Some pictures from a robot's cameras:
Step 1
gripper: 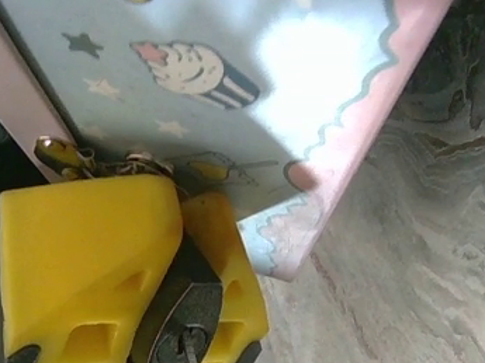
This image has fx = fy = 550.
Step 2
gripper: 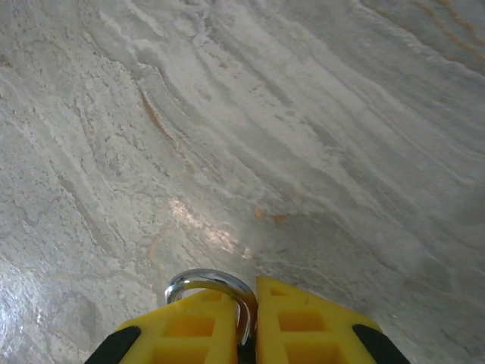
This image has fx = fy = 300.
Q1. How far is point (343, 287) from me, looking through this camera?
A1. roughly 10 centimetres

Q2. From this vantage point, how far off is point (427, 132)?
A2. roughly 9 centimetres

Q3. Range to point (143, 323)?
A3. roughly 7 centimetres

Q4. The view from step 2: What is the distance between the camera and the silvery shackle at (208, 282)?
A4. roughly 8 centimetres

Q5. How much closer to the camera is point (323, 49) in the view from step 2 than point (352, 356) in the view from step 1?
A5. 19 centimetres

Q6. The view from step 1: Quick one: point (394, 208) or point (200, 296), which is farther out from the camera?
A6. point (394, 208)

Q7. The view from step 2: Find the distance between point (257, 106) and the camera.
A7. roughly 10 centimetres

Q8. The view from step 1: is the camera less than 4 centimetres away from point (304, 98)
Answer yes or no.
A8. no

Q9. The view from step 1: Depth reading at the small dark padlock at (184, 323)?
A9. roughly 10 centimetres

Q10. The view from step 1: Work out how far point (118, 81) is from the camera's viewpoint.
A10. roughly 9 centimetres

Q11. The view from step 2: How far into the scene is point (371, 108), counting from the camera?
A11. roughly 9 centimetres

